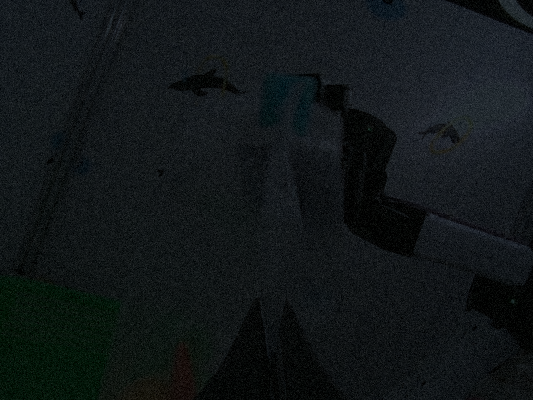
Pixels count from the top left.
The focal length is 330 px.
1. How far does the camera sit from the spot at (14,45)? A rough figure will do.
Looks like 56 centimetres.
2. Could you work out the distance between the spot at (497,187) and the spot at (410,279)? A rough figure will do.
Roughly 30 centimetres in a straight line.
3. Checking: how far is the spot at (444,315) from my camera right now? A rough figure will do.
The camera is 77 centimetres from the spot at (444,315).
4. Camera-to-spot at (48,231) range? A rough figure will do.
It's 78 centimetres away.
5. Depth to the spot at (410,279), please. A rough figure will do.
Roughly 76 centimetres from the viewpoint.
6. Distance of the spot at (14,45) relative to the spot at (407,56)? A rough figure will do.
About 79 centimetres, straight-line.
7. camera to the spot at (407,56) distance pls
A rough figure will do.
Its depth is about 76 centimetres.
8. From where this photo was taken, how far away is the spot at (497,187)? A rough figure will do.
Looks like 76 centimetres.
